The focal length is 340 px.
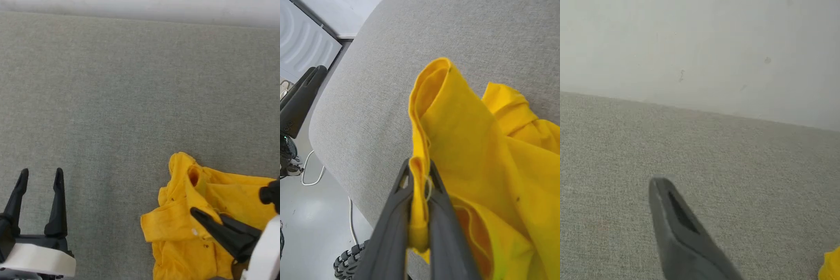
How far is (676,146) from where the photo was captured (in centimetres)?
35.7

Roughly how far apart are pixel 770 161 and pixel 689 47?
0.822 feet

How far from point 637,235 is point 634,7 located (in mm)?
370

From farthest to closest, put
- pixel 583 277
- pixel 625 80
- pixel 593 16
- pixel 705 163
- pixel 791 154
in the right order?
pixel 625 80 > pixel 593 16 > pixel 791 154 > pixel 705 163 > pixel 583 277

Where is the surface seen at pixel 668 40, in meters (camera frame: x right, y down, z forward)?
(-0.046, -0.153, 0.536)

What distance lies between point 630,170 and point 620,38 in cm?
29.4

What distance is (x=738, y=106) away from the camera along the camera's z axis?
63.0cm

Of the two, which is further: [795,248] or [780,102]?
[780,102]

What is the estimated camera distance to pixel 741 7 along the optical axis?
531 mm

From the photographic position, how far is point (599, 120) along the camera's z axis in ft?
1.179

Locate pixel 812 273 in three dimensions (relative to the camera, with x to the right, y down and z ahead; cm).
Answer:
(7.5, 9.2, 26.7)

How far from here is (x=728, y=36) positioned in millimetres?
552

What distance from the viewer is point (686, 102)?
0.605 metres

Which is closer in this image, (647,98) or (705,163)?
(705,163)

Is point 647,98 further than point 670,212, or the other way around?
point 647,98

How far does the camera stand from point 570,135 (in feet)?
1.037

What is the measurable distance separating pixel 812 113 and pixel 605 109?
1.322 ft

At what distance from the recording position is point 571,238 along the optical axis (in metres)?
0.217

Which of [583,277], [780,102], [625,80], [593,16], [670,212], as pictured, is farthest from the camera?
[780,102]

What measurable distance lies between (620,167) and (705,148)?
104mm

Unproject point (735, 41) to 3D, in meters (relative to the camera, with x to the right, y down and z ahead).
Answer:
(0.051, -0.151, 0.560)

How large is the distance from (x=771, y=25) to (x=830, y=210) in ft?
1.046

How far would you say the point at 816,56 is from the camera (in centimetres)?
60.4
